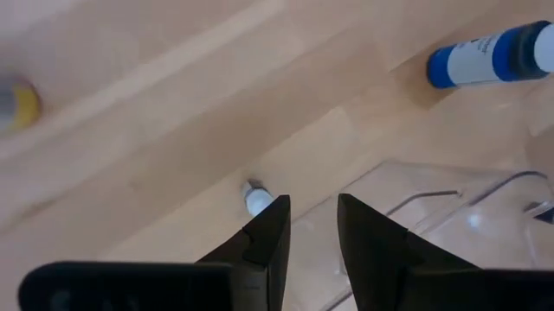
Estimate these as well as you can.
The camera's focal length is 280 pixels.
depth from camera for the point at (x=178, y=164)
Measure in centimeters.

The point at (x=178, y=164) is at a depth of 21.2 centimeters.

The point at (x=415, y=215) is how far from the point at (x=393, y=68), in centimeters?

The distance from the point at (x=393, y=68) to the point at (x=415, y=215) is 15.0 centimeters.

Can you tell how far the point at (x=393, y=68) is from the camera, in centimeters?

Measured from the camera, the point at (x=393, y=68) is 25.7 centimeters away.

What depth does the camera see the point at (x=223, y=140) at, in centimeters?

The point at (x=223, y=140) has a depth from the camera of 21.9 centimeters.

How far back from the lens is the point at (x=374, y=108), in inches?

Seen from the camera, the point at (x=374, y=108) lies at a depth of 10.1 inches.

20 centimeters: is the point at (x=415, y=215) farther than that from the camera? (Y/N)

Y

